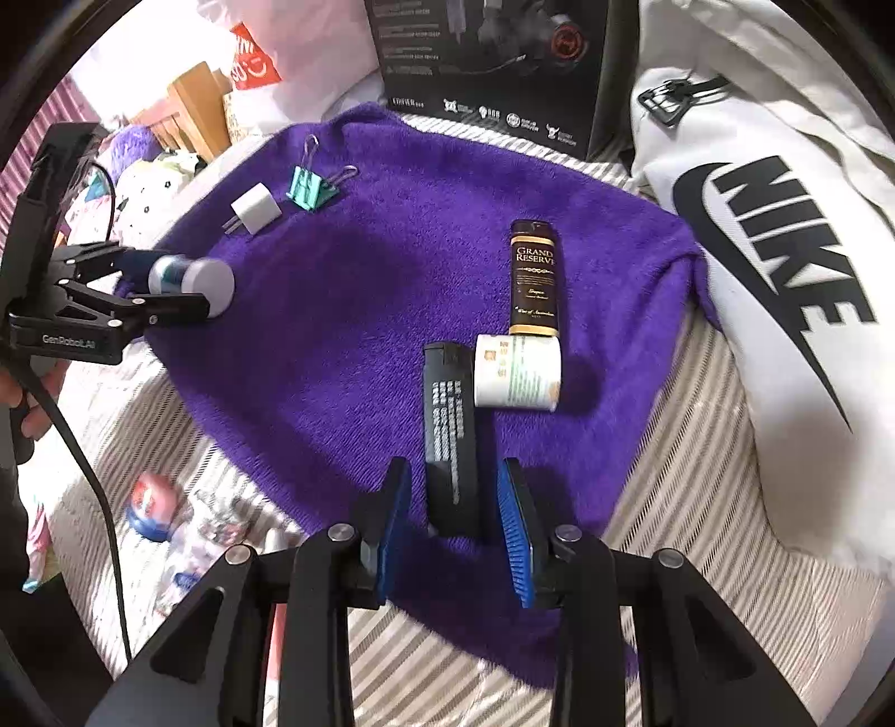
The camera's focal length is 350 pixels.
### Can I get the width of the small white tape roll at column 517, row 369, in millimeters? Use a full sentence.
To grasp the small white tape roll at column 517, row 369, the gripper must open about 31 mm.

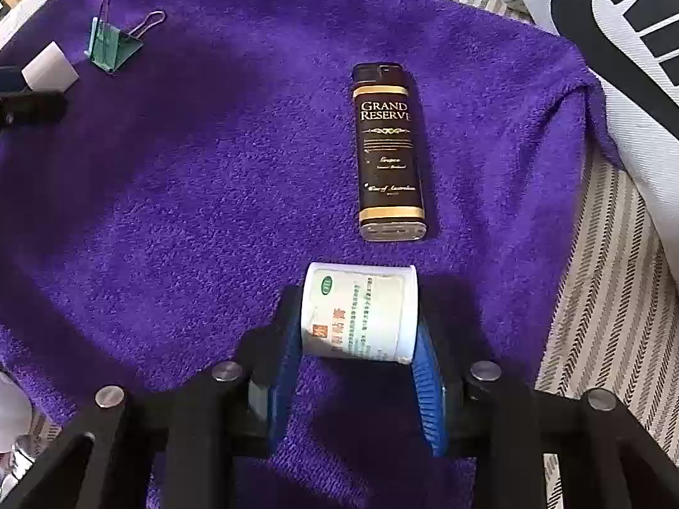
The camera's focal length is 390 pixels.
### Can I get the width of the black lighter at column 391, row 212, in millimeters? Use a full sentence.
To grasp the black lighter at column 391, row 212, the gripper must open about 22 mm.

